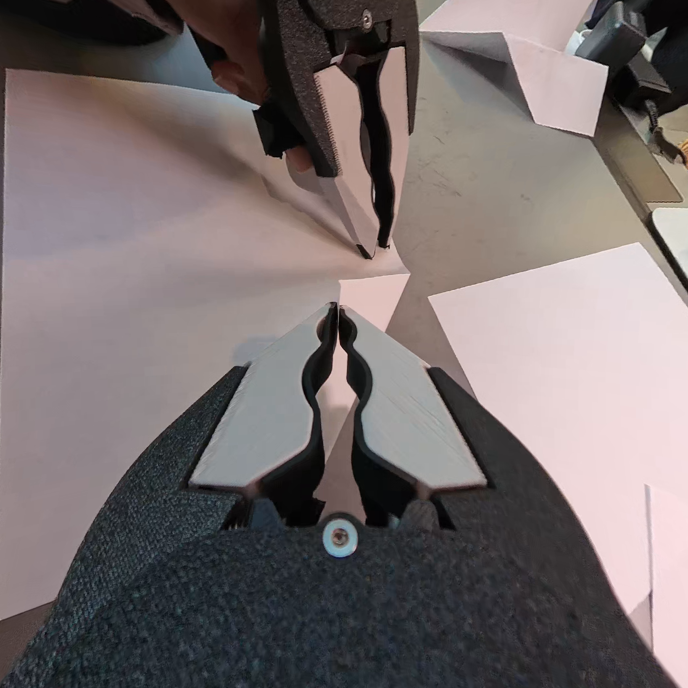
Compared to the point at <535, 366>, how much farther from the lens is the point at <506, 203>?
5.5 centimetres.
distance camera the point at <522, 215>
27.9 centimetres.
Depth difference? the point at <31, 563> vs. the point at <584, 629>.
7.2 centimetres.
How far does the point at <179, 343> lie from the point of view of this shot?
15.7 centimetres.
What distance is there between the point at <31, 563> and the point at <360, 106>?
23.7 centimetres.
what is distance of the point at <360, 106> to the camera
14.8 centimetres.
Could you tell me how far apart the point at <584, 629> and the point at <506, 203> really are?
31.1 centimetres.
